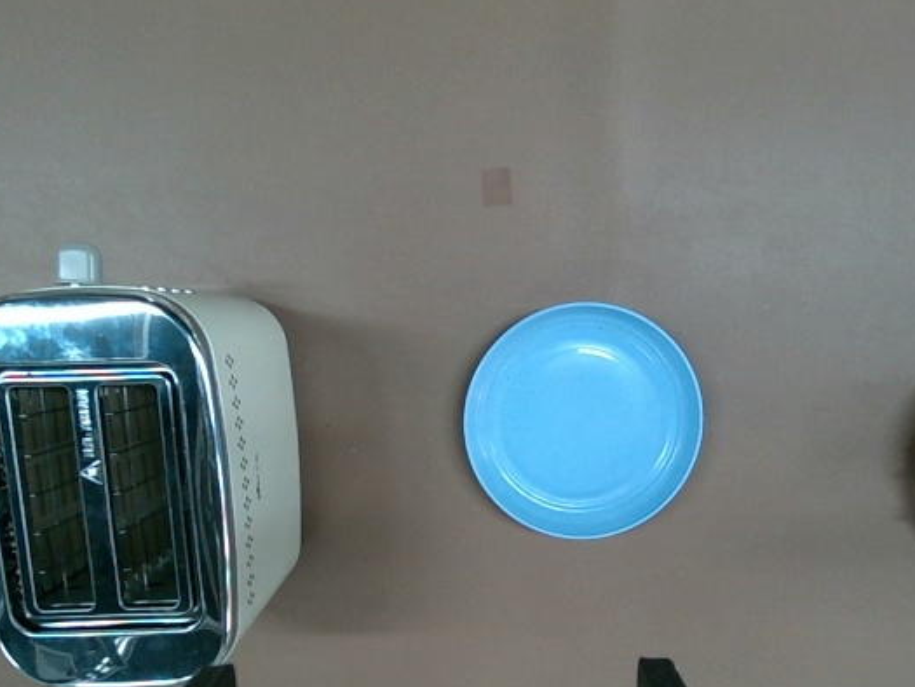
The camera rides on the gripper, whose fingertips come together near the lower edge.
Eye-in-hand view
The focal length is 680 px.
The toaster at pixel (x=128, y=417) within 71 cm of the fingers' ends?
yep

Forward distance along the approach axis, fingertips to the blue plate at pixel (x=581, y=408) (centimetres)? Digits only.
41.5

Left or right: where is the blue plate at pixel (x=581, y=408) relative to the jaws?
right

